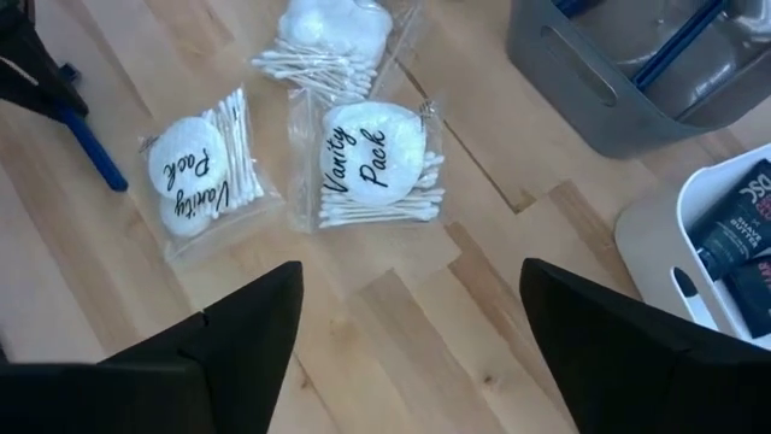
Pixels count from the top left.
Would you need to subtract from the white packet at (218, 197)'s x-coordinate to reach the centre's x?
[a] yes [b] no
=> [b]
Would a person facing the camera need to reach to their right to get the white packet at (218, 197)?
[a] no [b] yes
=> [b]
